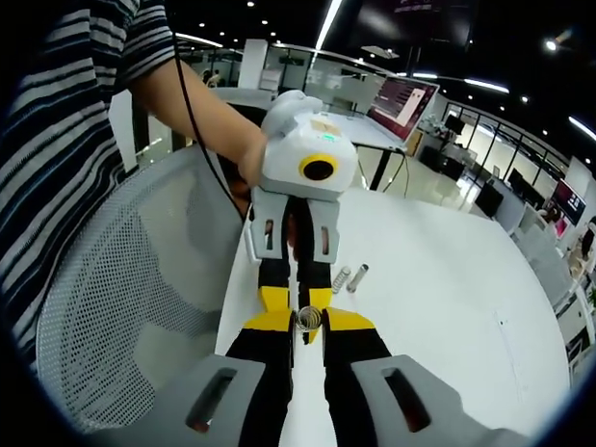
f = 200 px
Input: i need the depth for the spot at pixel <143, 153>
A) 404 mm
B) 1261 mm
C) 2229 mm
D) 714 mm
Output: C
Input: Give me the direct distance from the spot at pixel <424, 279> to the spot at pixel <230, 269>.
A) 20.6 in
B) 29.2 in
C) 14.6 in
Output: C
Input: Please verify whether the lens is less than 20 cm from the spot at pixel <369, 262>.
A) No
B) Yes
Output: A
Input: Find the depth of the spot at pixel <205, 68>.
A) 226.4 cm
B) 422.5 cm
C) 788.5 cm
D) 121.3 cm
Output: B
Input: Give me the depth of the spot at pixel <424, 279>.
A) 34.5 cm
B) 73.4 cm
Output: A
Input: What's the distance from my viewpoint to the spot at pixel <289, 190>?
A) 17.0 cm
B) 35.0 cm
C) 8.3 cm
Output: A
